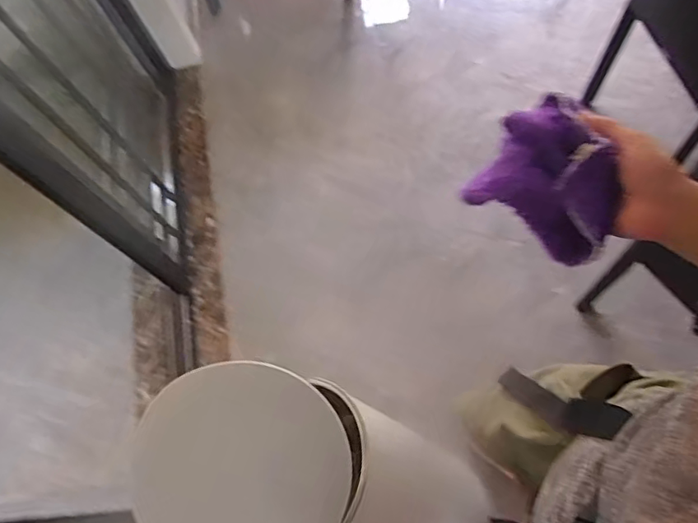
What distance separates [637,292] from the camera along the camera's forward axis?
126.3 cm

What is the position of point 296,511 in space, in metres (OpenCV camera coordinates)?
(-0.030, 0.145, 0.321)

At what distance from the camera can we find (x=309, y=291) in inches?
55.66

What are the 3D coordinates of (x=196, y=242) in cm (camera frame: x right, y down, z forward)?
(-41.9, -5.1, 154.7)

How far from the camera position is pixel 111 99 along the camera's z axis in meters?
1.460

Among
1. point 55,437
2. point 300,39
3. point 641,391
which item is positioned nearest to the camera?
point 641,391

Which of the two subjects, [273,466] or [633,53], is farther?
[633,53]

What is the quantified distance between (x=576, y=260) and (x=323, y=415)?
0.880ft

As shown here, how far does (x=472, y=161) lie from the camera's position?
147.8 cm

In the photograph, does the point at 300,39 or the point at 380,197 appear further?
the point at 300,39

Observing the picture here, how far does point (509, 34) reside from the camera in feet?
5.314

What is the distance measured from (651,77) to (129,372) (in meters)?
1.610

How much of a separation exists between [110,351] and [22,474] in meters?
0.335

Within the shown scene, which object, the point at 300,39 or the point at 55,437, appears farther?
the point at 300,39

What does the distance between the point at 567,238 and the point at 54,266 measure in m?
1.466

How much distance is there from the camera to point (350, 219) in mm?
1506

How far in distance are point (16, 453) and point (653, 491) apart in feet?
5.015

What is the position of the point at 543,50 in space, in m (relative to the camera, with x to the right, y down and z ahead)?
(0.588, -0.638, 1.616)

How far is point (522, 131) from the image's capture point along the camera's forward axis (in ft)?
1.553

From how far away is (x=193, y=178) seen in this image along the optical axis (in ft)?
5.256

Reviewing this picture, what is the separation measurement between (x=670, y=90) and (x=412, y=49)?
73.1 centimetres

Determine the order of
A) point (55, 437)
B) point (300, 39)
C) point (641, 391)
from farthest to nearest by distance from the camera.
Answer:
point (300, 39), point (55, 437), point (641, 391)

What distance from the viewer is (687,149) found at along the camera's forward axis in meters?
1.100
